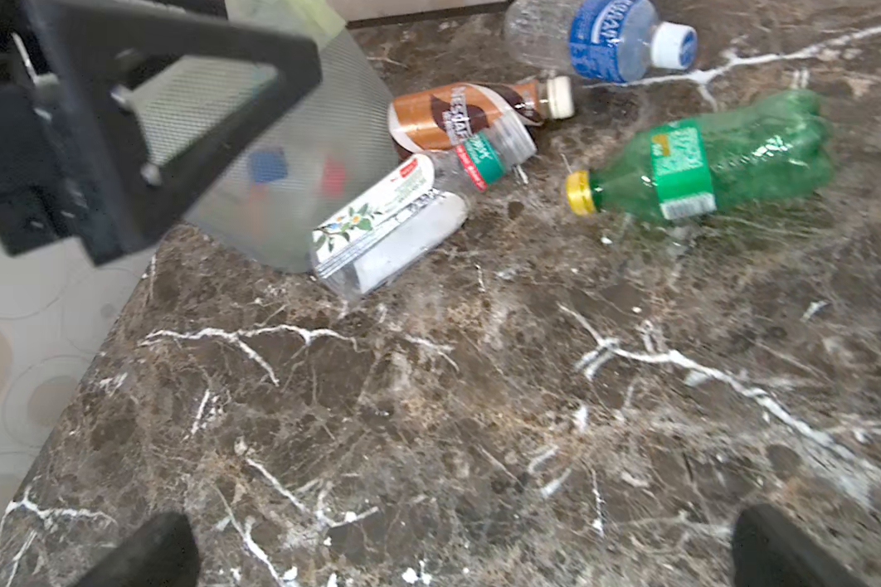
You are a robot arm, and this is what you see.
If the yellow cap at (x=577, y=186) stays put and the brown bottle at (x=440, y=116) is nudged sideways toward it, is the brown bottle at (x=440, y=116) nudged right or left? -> right
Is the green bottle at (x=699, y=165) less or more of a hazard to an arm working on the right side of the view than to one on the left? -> more
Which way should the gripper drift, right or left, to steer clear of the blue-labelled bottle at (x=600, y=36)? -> left
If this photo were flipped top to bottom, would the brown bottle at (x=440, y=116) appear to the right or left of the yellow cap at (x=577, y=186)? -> left
